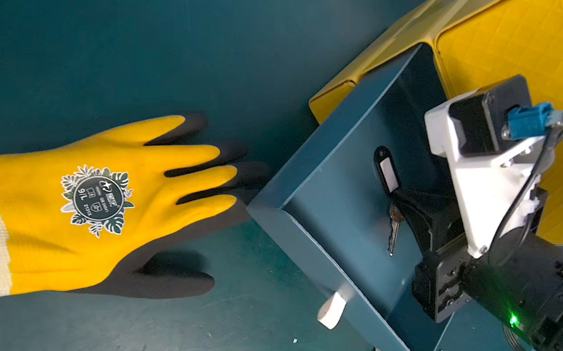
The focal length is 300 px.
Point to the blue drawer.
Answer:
(306, 211)

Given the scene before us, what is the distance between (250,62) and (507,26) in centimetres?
20.6

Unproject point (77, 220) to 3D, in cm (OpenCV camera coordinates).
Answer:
(-12.6, 2.7, 19.7)

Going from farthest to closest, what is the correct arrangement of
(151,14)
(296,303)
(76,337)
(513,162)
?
(296,303), (151,14), (76,337), (513,162)

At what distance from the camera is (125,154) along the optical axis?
21.7 cm

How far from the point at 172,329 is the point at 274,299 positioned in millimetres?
94

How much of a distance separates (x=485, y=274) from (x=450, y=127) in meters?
0.086

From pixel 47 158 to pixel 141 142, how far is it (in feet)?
0.174

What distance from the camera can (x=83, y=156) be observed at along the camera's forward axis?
0.203m

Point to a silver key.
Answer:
(394,230)

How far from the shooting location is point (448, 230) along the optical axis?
18.1 cm

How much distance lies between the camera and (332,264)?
0.177m

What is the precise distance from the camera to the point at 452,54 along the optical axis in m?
0.200

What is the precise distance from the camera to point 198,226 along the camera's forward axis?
8.92 inches

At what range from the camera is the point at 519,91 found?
0.148 m

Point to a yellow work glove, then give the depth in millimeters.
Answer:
(99, 203), 204 millimeters

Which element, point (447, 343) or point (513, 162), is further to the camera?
point (447, 343)

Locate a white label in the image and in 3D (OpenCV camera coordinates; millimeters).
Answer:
(387, 171), at (94, -2, 255)

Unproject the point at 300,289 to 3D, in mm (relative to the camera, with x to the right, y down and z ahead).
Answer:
(21, 114, 307)

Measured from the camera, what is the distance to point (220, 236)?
270mm

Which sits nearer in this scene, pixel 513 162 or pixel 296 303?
pixel 513 162
